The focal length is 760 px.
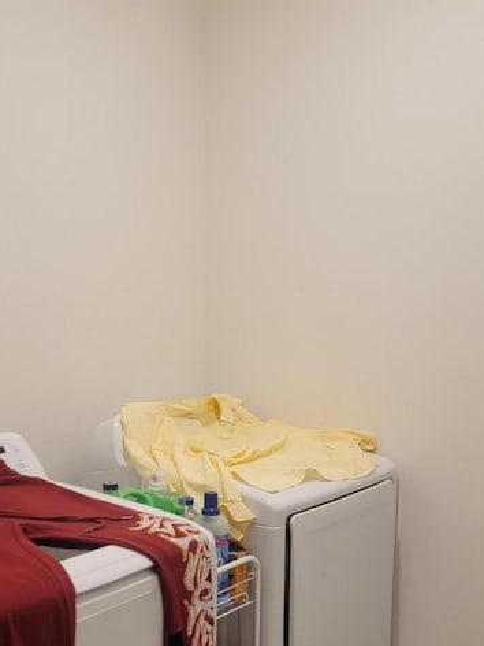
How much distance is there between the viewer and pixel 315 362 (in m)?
2.51

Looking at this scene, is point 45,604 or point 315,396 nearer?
point 45,604

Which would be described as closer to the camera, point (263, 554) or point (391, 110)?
point (263, 554)

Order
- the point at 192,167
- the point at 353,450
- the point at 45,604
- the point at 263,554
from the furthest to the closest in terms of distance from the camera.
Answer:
the point at 192,167 → the point at 353,450 → the point at 263,554 → the point at 45,604

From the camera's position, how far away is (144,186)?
251cm

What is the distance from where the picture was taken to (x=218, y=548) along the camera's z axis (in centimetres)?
176

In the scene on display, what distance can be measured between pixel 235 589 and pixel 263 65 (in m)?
1.69

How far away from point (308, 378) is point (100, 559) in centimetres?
130

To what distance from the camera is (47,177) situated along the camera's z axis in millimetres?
2205

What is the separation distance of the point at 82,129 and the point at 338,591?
1520mm

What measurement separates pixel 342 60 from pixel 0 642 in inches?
77.5

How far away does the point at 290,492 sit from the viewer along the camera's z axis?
6.24 feet

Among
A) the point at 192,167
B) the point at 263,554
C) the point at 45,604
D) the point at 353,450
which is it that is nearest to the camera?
the point at 45,604

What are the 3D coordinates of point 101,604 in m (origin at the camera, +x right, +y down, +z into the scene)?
(-0.25, 0.49, 1.28)

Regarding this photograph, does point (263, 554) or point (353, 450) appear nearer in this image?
point (263, 554)

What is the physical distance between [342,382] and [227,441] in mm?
440

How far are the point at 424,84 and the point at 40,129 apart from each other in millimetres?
1102

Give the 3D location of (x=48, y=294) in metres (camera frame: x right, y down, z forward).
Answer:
(-0.56, -0.08, 2.21)

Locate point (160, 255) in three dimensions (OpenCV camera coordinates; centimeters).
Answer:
(-27, -22, 257)

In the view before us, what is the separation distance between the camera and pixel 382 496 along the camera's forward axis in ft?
7.18

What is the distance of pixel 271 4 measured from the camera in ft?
8.46

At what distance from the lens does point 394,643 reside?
2.36m

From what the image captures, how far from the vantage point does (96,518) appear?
1541 mm
